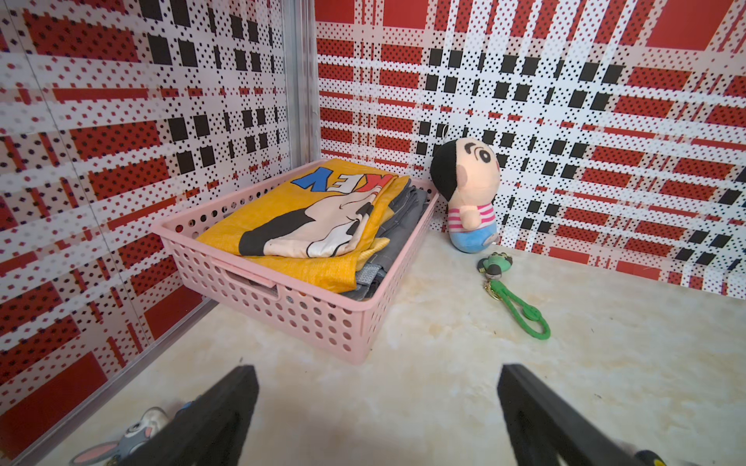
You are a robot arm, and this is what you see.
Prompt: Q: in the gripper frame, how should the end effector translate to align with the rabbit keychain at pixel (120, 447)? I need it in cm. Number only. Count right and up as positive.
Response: (-16.0, -9.9)

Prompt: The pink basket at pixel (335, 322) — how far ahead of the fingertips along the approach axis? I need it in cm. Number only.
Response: 11.0

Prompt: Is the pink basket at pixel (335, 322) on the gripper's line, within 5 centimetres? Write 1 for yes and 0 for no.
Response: 0

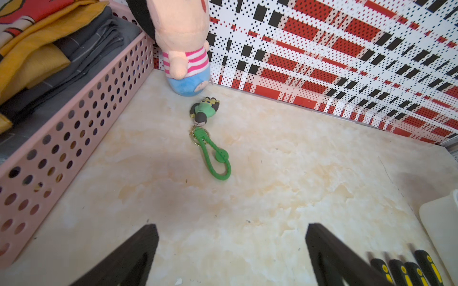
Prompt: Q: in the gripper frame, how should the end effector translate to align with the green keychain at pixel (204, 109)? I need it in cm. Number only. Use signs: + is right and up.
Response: (-4.7, +0.8)

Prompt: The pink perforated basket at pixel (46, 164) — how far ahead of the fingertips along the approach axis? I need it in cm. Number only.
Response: 5.9

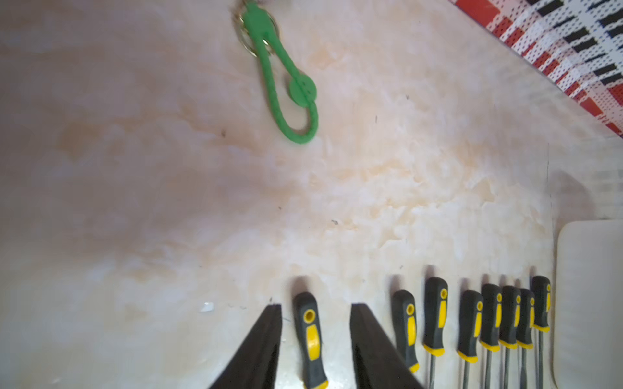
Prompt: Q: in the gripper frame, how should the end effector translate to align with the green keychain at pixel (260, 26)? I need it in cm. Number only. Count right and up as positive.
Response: (-3.6, +11.5)

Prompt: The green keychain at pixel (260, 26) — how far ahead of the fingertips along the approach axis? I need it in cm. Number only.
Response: 11.6

